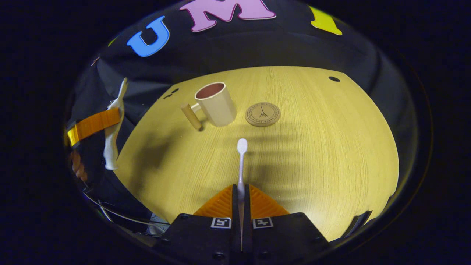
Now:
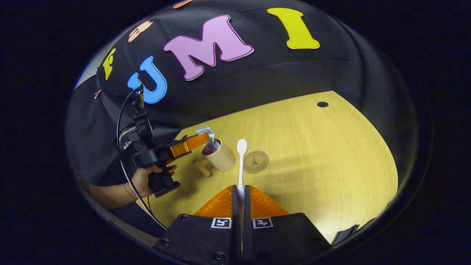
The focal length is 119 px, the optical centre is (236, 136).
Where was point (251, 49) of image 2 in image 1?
[274, 15]
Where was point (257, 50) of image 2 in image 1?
[279, 17]
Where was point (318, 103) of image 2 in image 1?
[329, 77]
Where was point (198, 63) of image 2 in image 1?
[212, 17]
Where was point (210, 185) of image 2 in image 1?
[201, 143]
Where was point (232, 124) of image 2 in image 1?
[234, 79]
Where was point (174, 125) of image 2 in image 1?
[166, 80]
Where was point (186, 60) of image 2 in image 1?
[200, 15]
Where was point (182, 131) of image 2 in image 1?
[174, 86]
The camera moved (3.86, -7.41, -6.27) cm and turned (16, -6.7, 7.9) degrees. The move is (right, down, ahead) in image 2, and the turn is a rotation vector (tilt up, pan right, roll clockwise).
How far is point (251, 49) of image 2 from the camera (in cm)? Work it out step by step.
Same point in image 1: (274, 15)
Lens distortion: too large to triangulate
Depth ≈ 36.5 cm
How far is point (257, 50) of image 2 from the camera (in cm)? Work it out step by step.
Same point in image 1: (279, 17)
Lens distortion: too large to triangulate
Depth ≈ 36.7 cm
